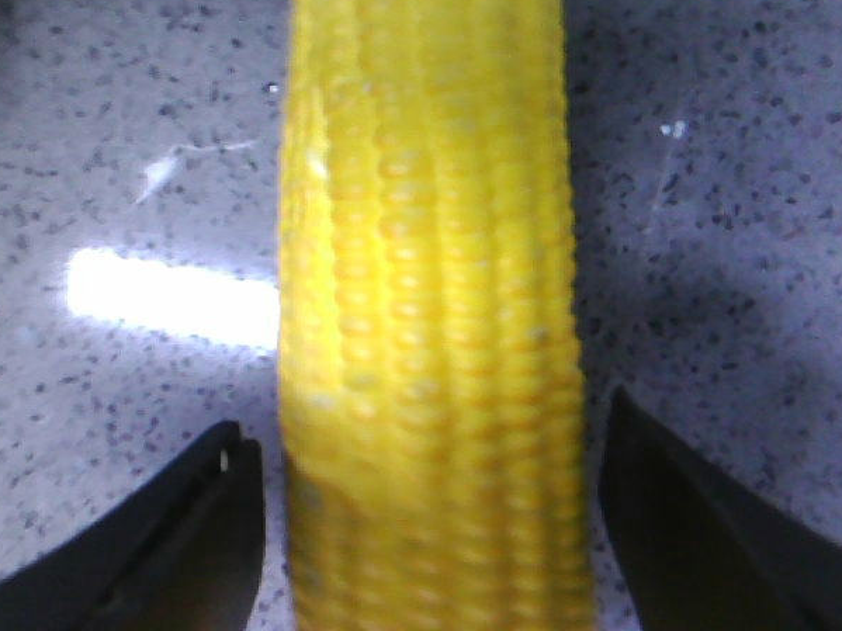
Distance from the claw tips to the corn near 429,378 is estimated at 3.2 centimeters.
